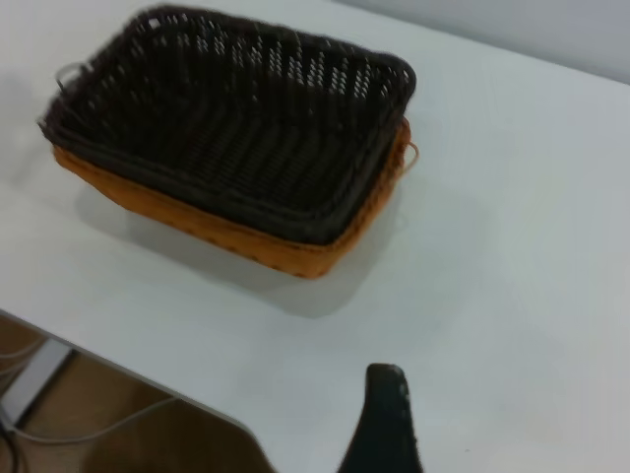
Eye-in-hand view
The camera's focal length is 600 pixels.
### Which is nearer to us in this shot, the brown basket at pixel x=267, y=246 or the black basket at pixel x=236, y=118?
The brown basket.

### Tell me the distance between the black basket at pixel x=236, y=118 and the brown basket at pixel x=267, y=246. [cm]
20.2 cm.

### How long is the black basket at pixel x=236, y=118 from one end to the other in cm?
29.7 cm.

